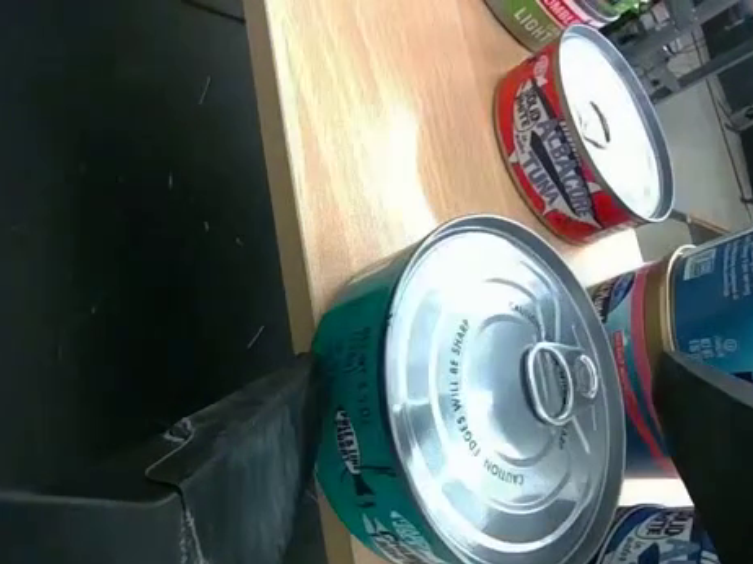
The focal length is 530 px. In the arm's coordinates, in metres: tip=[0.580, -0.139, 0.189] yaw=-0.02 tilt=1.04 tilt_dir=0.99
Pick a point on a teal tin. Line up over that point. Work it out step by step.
Teal tin: at (471, 406)
Where the gripper would land: (474, 387)
Error right in the image ≈ 0.000 m
Error up in the image ≈ -0.004 m
Image right, in the arm's axes = (cos(yaw), sin(yaw)) = (cos(-0.02), sin(-0.02)) = (1.000, -0.020)
Image up, in the arm's axes = (-sin(yaw), cos(yaw)) = (0.020, 1.000)
Move = error right × image right + error up × image up = 0.000 × (1.000, -0.020) + (-0.004) × (0.020, 1.000) = (0.000, -0.004) m
Target = tip + move = (0.580, -0.139) + (0.000, -0.004) = (0.580, -0.143) m
Distance to move = √(0.000² + (-0.004)²) = 0.004 m
Lined up before the move (within 0.02 m)? 0.004 < 0.02, so yes
